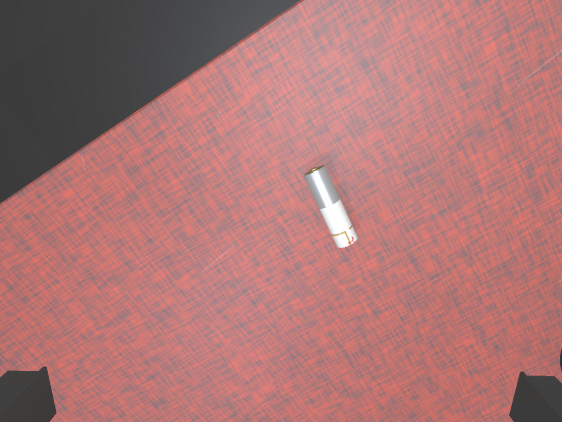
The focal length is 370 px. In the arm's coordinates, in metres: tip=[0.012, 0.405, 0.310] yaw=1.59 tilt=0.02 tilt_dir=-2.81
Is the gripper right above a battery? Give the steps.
Battery: pixel (330, 206)
Going straight down, the gripper lands at: (296, 195)
Offset right in the image ≈ 0.027 m
Offset up in the image ≈ -0.005 m
Image right, in the arm's axes = (cos(yaw), sin(yaw)) = (cos(1.59), sin(1.59)) = (-0.019, 1.000)
Image up, in the arm's axes = (-sin(yaw), cos(yaw)) = (-1.000, -0.019)
Move = offset right · image right + offset up · image up = 0.027 · (-0.019, 1.000) + (-0.005) · (-1.000, -0.019) = (0.004, 0.027) m
Goal = tip + move = (0.012, 0.405) + (0.004, 0.027) = (0.016, 0.432) m
Length of the move = √(0.004² + 0.027²) = 0.027 m
Lined up (within 0.02 m)? 0.027 ≥ 0.02, so no
